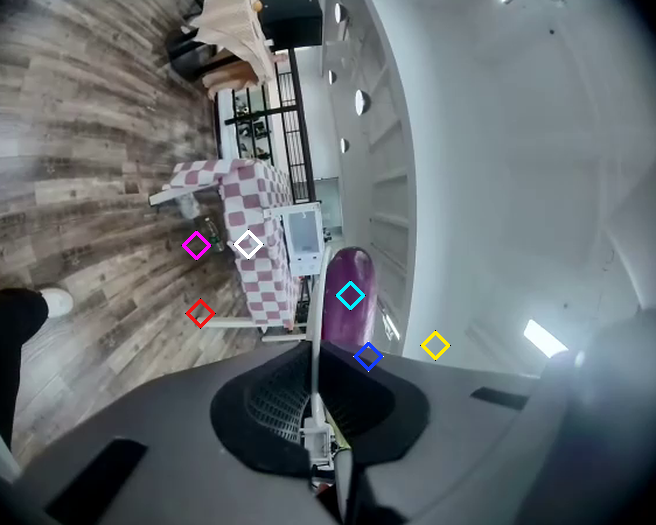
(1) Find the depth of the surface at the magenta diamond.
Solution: That's 119.4 cm.
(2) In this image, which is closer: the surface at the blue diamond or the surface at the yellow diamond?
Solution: That would be the surface at the blue diamond.
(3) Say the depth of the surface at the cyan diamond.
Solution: I'd say 13.8 cm.
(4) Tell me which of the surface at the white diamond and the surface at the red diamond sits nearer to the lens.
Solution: The nearer one is the surface at the white diamond.
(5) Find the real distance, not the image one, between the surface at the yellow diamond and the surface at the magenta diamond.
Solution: Just about 374.5 cm.
